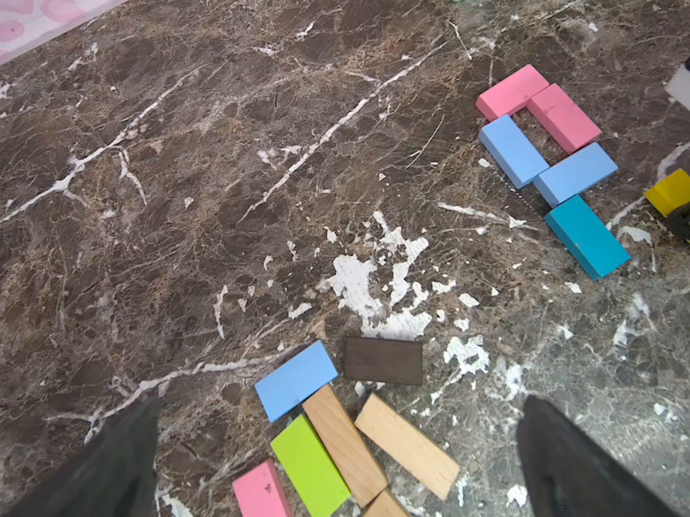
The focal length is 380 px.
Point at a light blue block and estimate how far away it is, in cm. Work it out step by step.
Position in the image: (510, 147)
Opposite edges: (491, 122), (533, 178)
Apparent span = √((533 - 491)² + (178 - 122)²) = 70 px
Real span ≈ 6.1 cm
Distance from the camera = focal length · real span / apparent span = 380 · 6.1 / 70 = 33.1 cm
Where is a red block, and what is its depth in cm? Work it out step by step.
Position in the image: (551, 107)
Opposite edges: (538, 93), (587, 145)
Apparent span = √((587 - 538)² + (145 - 93)²) = 71 px
Real span ≈ 6.2 cm
Distance from the camera = focal length · real span / apparent span = 380 · 6.2 / 71 = 33.2 cm
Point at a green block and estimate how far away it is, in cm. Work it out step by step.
Position in the image: (313, 475)
Opposite edges: (290, 481), (330, 458)
Apparent span = √((330 - 290)² + (481 - 458)²) = 46 px
Real span ≈ 3.1 cm
Distance from the camera = focal length · real span / apparent span = 380 · 3.1 / 46 = 25.6 cm
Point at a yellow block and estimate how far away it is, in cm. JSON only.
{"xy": [676, 189], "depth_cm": 30.8}
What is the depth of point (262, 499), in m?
0.269
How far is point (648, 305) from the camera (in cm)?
30.0
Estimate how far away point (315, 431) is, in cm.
28.4
